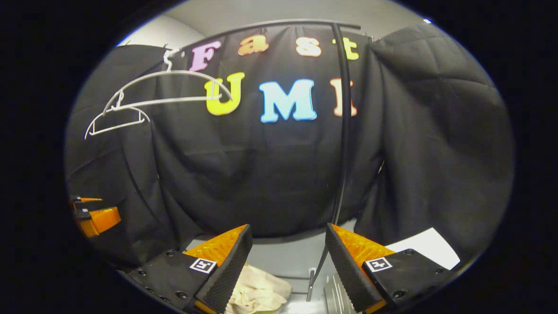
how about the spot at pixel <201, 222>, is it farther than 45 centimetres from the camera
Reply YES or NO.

YES.

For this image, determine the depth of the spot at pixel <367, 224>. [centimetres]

It's 99.0 centimetres away.

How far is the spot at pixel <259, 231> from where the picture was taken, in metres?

Around 1.047 metres.

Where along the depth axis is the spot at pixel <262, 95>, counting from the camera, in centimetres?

82.7 centimetres from the camera.

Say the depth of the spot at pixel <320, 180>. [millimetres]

That's 942 millimetres.

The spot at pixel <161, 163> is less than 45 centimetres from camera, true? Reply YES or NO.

NO.

